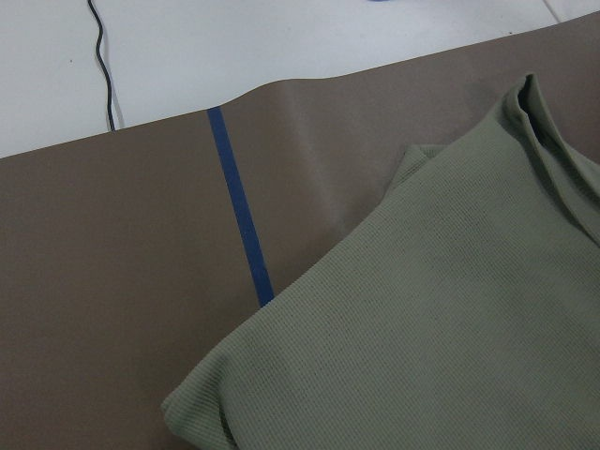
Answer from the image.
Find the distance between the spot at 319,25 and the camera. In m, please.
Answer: about 0.492 meters
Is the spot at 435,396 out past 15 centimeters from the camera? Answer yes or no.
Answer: yes
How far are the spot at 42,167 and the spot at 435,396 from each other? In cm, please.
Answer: about 30.1 centimeters
